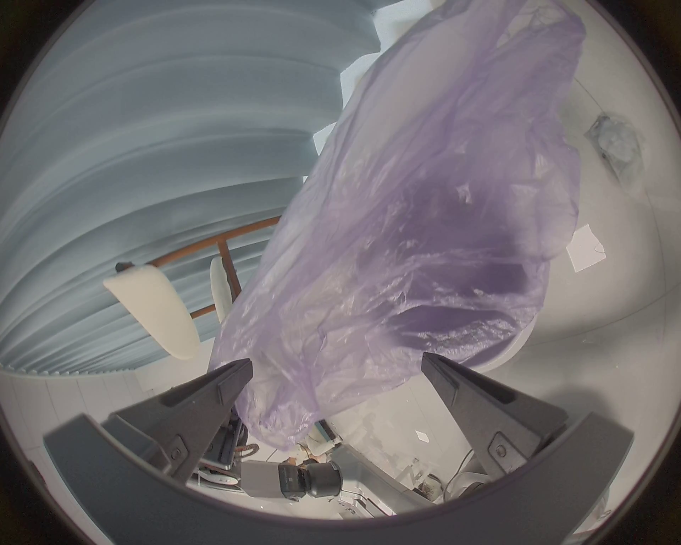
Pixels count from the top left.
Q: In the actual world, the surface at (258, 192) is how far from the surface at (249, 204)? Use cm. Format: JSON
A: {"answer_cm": 5.5}
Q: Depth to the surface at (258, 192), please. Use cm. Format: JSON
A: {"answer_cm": 58.2}
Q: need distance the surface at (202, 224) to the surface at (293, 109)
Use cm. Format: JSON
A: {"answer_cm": 45.3}
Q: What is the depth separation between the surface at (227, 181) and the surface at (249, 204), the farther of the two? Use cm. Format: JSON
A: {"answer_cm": 18.1}
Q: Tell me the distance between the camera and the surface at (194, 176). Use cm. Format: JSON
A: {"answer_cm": 34.5}
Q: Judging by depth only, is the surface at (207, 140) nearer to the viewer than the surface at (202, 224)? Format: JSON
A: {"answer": true}
